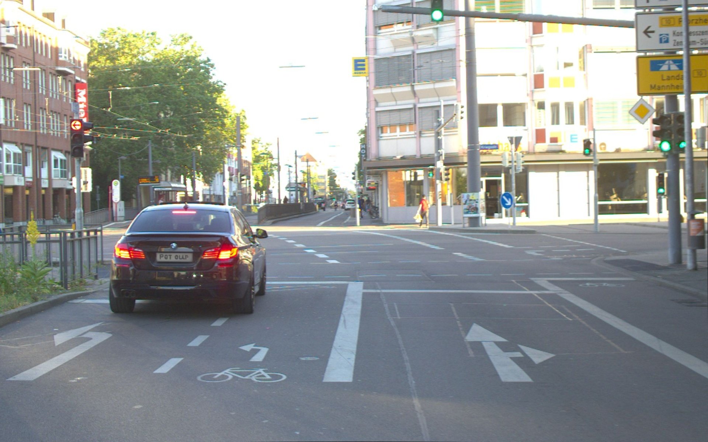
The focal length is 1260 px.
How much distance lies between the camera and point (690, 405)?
32.3ft

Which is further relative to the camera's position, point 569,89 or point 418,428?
point 569,89

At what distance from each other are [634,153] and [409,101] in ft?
42.8

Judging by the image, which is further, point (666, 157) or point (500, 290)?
point (666, 157)

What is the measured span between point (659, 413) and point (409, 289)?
448 inches

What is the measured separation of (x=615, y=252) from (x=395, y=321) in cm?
1796

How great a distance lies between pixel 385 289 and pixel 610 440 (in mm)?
12472

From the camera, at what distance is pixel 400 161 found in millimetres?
72959

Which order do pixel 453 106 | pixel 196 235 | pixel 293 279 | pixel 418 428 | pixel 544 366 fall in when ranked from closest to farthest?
pixel 418 428, pixel 544 366, pixel 196 235, pixel 293 279, pixel 453 106

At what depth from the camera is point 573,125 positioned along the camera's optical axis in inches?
2744

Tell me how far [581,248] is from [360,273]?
11.0m

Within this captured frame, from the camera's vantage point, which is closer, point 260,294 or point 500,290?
point 260,294

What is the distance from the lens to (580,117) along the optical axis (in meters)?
70.5

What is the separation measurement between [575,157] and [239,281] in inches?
2163

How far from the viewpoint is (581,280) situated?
929 inches

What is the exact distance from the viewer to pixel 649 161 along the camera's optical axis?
70.4m

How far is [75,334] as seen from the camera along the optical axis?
568 inches

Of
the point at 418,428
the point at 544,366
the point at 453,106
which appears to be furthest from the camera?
the point at 453,106

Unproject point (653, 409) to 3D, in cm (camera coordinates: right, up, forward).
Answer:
(233, -148, 973)

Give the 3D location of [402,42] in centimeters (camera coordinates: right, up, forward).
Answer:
(293, 1001, 7317)

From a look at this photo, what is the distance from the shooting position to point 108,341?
549 inches

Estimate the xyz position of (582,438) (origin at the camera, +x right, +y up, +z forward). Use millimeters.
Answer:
(1543, -1481, 8460)

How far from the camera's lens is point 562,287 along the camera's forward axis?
72.2 ft
